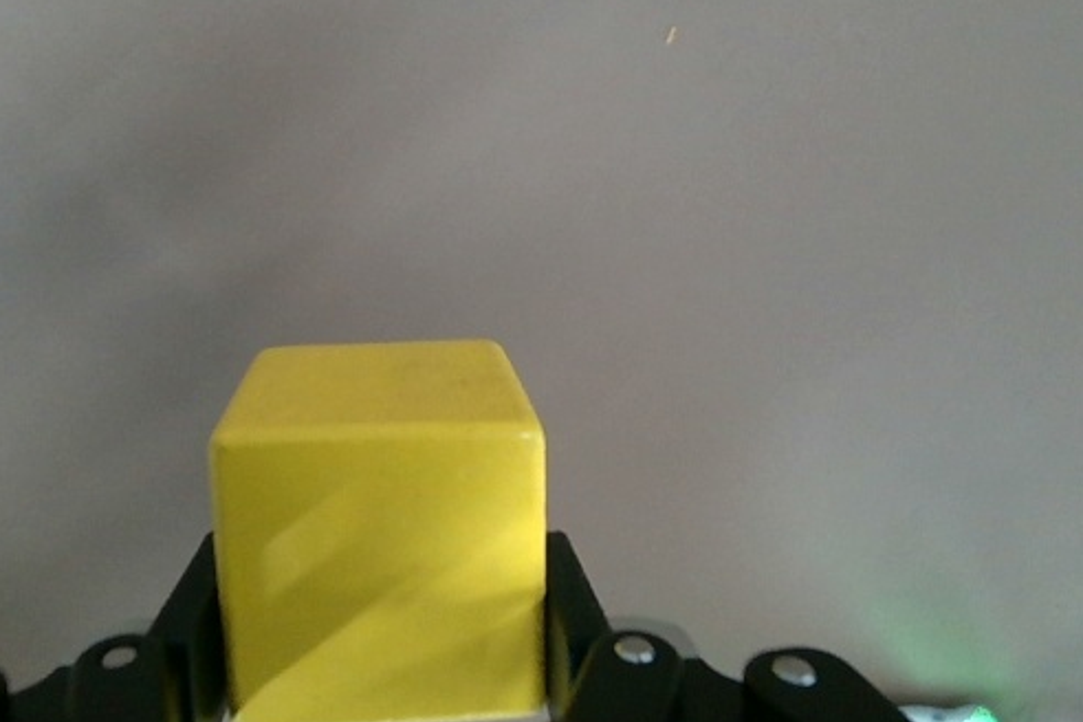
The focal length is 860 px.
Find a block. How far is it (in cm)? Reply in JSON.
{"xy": [379, 531], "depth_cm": 12.5}
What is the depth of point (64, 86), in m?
0.342
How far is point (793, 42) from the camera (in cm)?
37.7
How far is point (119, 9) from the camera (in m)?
0.333
